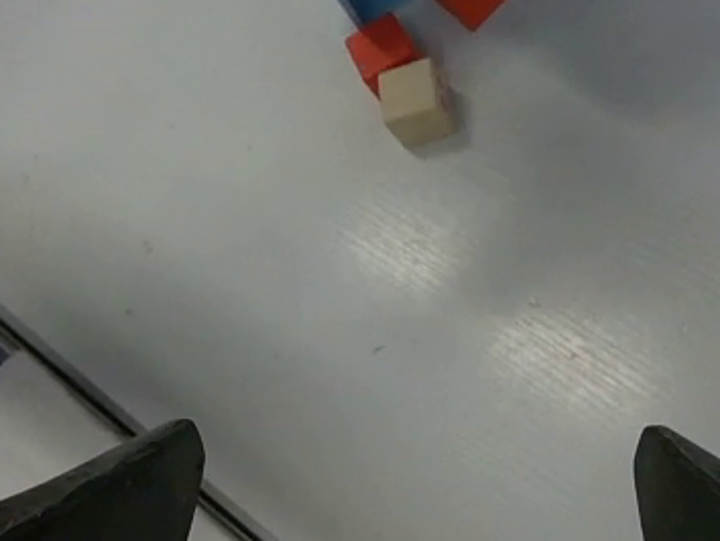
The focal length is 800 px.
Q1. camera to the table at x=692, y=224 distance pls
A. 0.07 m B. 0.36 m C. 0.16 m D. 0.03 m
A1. B. 0.36 m

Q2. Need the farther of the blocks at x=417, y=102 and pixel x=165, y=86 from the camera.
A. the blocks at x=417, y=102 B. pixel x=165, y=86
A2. B. pixel x=165, y=86

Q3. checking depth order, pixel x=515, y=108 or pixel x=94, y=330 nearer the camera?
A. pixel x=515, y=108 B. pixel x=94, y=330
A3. A. pixel x=515, y=108

